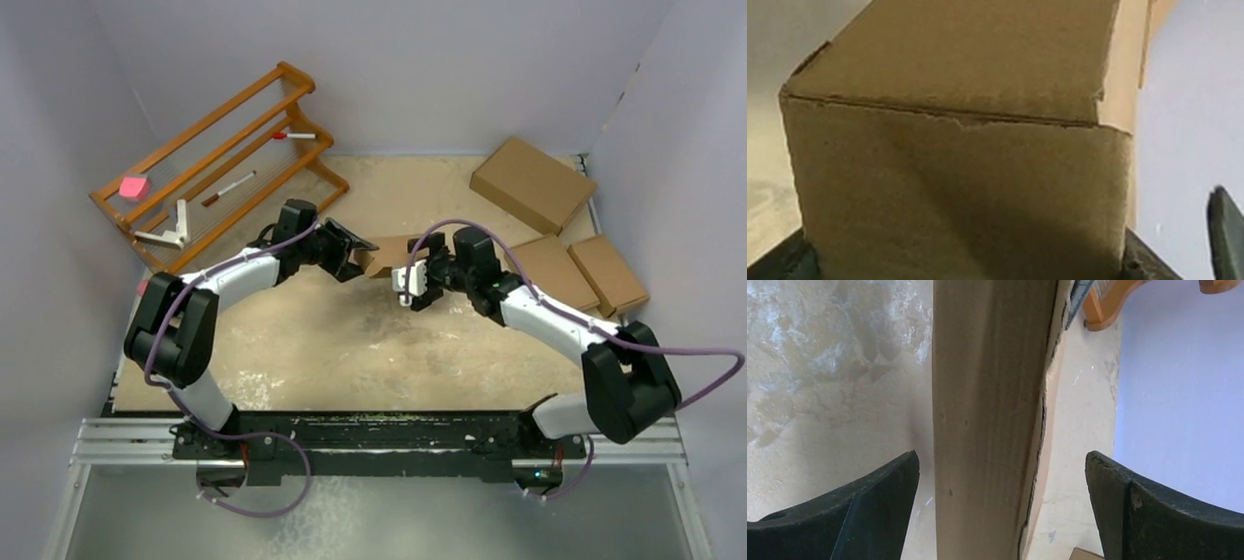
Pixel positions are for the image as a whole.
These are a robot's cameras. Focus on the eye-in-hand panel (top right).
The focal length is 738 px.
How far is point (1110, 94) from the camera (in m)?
0.118
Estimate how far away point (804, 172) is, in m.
0.119
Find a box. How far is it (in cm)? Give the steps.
Location: (971, 216)
Edges: (790, 155), (1131, 189)
Apparent span = √((1131 - 790)² + (189 - 155)²) = 343 px
Physical span ≈ 5.4 cm
Distance = focal length · physical span / apparent span = 738 · 5.4 / 343 = 11.6 cm
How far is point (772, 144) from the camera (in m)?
0.329
